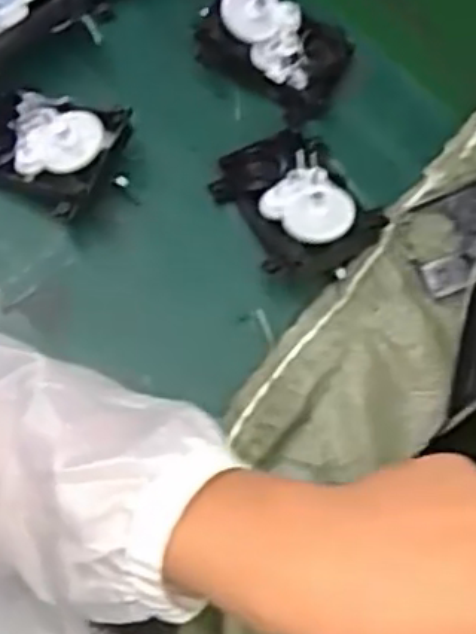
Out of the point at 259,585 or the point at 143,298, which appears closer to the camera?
the point at 259,585

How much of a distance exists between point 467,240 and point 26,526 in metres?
0.325

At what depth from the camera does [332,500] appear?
36.7 centimetres

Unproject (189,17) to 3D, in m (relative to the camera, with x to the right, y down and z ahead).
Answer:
(-0.034, -0.210, 0.605)

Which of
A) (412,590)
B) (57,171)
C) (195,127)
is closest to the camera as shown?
(412,590)

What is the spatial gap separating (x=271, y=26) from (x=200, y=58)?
0.172 ft

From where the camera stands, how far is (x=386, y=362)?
550 mm

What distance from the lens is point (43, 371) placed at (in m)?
0.420

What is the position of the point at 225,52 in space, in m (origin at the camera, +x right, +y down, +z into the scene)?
(-0.008, -0.176, 0.580)

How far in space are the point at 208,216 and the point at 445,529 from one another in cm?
28.5

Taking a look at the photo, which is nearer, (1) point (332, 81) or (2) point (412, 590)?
(2) point (412, 590)

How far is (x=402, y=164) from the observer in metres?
0.615

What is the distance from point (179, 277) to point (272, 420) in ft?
0.356

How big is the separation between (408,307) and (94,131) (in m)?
0.223

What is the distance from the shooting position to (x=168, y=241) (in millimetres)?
574

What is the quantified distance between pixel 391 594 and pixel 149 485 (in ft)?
0.332

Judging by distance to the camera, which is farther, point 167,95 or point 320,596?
point 167,95

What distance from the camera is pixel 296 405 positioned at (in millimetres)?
531

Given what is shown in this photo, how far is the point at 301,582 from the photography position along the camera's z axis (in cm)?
35.2

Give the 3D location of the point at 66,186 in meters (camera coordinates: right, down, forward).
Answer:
(-0.104, -0.079, 0.533)

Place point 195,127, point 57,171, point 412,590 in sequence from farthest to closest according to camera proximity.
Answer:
point 195,127, point 57,171, point 412,590

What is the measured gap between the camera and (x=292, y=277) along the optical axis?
1.840 feet

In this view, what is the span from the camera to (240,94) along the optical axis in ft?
1.973
